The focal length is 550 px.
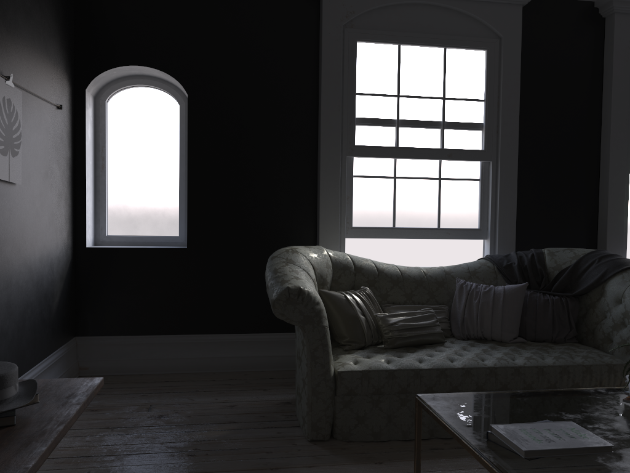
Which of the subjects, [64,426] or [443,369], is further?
[443,369]

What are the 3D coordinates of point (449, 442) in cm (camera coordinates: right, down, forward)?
(81, 117, 328)

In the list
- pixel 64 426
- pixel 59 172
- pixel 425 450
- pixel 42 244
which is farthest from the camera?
pixel 59 172

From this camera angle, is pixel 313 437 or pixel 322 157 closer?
pixel 313 437

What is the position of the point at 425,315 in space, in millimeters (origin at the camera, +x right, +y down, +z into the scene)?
(800, 489, 3949)

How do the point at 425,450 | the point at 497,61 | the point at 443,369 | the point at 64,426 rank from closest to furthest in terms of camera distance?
1. the point at 64,426
2. the point at 425,450
3. the point at 443,369
4. the point at 497,61

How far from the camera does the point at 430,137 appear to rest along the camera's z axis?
4.93 meters

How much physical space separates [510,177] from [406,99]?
47.1 inches

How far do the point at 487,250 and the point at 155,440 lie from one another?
3.34 metres

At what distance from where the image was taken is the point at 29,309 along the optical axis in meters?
3.54

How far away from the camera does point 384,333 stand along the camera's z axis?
3786mm

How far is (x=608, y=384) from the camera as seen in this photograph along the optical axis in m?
3.55

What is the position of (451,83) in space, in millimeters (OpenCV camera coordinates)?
(1239, -1482, 4936)

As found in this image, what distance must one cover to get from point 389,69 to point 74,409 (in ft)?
13.2

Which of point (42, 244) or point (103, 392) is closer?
point (42, 244)

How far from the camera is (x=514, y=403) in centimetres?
227

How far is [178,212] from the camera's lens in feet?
16.5

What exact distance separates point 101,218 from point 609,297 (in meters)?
4.18

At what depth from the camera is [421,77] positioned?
4.89 metres

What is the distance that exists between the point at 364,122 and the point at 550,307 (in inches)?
85.6

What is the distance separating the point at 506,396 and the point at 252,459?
144 centimetres

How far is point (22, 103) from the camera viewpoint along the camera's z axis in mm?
3391

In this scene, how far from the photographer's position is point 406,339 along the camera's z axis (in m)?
3.77
